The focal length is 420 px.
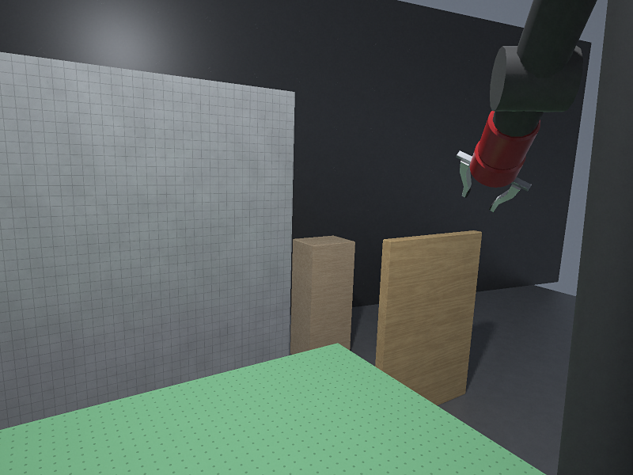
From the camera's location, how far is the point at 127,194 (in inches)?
33.55

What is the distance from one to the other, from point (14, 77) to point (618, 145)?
872 mm

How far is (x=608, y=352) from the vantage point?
270mm

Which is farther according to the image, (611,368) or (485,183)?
(485,183)

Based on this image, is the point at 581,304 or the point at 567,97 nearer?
the point at 581,304

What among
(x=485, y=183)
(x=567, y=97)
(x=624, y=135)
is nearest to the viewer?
(x=624, y=135)

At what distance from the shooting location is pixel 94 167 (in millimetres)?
812

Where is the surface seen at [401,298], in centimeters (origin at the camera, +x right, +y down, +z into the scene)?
(38.6, 27.8, 190.4)

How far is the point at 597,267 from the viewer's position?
0.902 ft

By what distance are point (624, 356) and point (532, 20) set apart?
1.114 ft

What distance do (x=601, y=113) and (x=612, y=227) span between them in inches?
2.98

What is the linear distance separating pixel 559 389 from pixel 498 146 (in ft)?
7.77

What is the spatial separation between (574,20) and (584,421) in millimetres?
362

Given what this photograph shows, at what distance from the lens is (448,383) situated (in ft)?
7.24

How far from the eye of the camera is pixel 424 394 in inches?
83.18

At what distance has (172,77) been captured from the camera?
2.826 ft

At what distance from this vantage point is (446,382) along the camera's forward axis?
219.9 cm

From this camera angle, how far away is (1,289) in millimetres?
763

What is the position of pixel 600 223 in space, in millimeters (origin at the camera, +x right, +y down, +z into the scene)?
(185, -9, 273)

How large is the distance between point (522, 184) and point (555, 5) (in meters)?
0.29

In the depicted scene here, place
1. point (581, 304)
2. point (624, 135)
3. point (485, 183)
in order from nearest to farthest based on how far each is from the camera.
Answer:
point (624, 135) < point (581, 304) < point (485, 183)

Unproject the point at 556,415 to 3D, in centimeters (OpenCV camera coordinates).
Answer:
(122.5, 90.6, 214.3)
